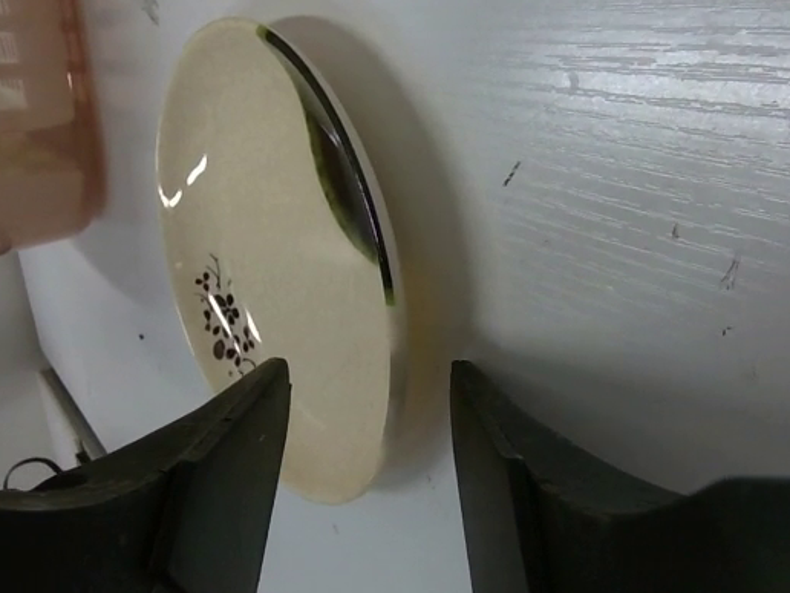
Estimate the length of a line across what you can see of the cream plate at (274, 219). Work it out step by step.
True size ≈ 14.5 cm
Edge pixels: (234, 19), (330, 501)
Size in pixels = √((330 - 234)² + (501 - 19)²) = 491 px
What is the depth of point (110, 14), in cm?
28.2
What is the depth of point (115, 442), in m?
0.529
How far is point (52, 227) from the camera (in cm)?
35.0
